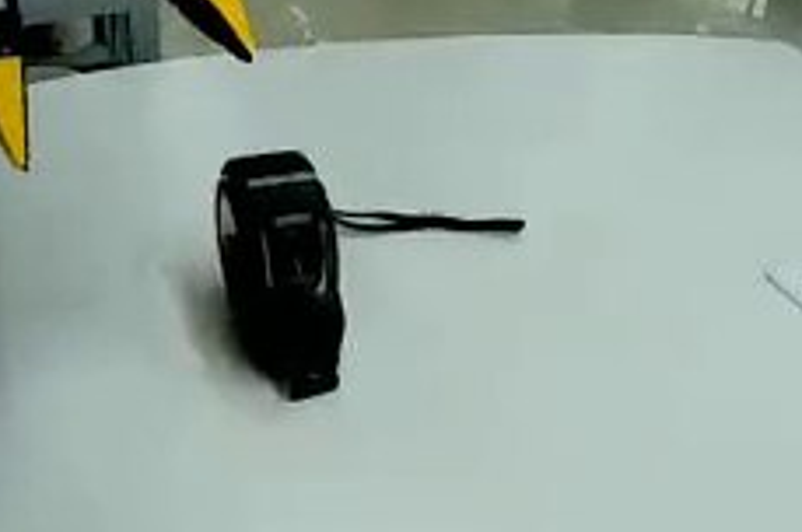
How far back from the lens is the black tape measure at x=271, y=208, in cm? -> around 31.8 cm
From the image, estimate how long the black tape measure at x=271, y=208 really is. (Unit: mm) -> around 109 mm
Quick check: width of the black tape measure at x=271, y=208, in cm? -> around 5.2 cm
